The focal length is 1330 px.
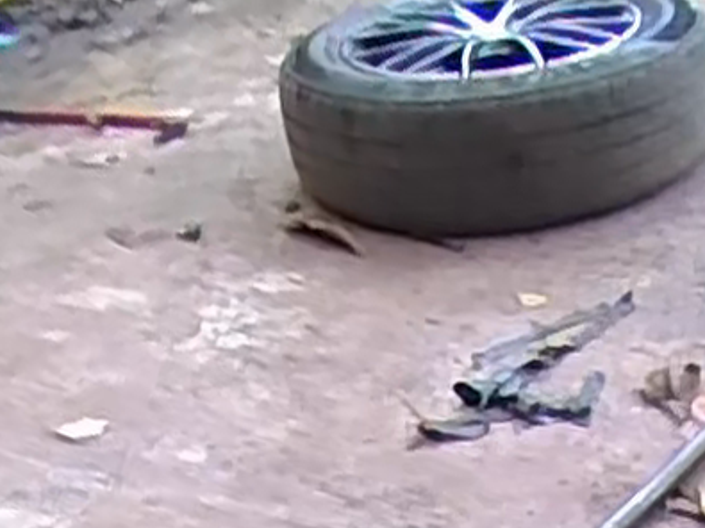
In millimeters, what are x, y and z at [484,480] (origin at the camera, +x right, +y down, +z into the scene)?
(109, 180, 1095)

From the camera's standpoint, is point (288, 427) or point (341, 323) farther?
point (341, 323)

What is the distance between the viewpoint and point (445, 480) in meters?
1.11

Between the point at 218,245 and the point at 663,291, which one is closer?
the point at 663,291

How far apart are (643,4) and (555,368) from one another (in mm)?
637

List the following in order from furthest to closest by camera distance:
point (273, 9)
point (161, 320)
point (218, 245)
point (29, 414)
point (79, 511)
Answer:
1. point (273, 9)
2. point (218, 245)
3. point (161, 320)
4. point (29, 414)
5. point (79, 511)

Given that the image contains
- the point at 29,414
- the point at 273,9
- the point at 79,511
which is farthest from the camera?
the point at 273,9

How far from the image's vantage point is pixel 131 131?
2.12m

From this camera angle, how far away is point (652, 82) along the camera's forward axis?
153.9 cm

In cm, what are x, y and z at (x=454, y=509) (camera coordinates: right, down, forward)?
(8.3, 20.0, 107.7)

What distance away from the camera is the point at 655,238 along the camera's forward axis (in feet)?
4.94

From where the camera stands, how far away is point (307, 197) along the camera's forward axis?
1672mm

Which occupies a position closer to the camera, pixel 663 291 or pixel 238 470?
pixel 238 470

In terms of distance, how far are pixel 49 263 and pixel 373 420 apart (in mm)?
627

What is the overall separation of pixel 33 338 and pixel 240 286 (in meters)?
0.23

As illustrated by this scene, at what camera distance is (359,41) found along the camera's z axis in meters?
1.73

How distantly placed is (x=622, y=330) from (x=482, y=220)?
28.4 centimetres

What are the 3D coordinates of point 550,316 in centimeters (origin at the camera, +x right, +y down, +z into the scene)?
(20.2, 5.3, 134.4)

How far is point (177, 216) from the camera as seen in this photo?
1760 mm

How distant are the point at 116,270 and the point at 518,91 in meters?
0.53

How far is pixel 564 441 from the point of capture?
1.12m

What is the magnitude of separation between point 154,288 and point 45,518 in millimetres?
453

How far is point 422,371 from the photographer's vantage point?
50.80 inches
